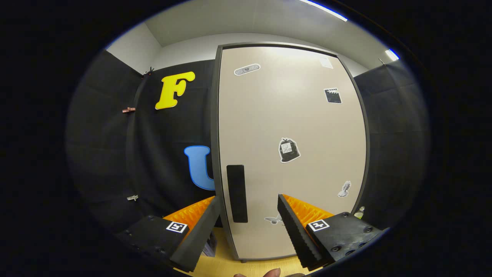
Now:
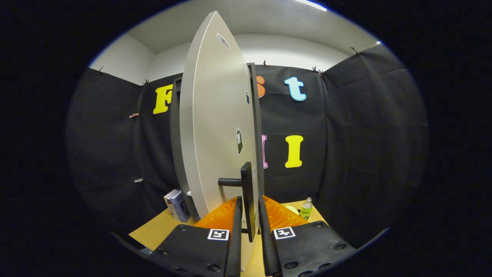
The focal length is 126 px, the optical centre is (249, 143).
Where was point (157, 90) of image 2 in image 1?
[163, 79]
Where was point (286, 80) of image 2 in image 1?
hidden
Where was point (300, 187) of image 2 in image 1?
hidden
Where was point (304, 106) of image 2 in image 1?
hidden
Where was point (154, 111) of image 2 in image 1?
[157, 106]
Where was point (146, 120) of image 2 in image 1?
[143, 117]
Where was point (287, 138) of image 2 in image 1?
hidden
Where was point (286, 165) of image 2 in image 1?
hidden
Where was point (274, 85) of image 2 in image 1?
hidden
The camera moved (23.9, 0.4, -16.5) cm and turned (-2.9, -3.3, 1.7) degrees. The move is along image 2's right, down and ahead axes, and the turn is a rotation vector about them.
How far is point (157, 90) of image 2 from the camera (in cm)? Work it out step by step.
In image 1: (163, 79)
Lens distortion: too large to triangulate
Depth by eye ≈ 84.3 cm
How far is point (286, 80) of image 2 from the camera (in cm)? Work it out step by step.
In image 1: hidden, so can't triangulate
Depth by eye ≈ 94.0 cm
